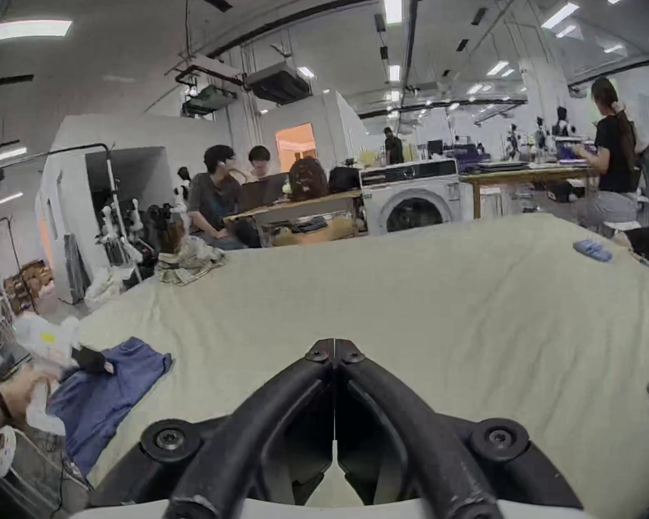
- Depth reading at the surface at column 332, row 334 (metres)? Number only.
= 0.45
- Please report the distance between the lens and the surface at column 464, row 334. (in metres) Number only.
= 0.35
- Does the surface at column 497, row 147 appear closer to the camera than the surface at column 153, row 169 in this picture?
= No.
- Camera-to-surface at column 260, row 150 range (metres)? Number only.
= 2.09
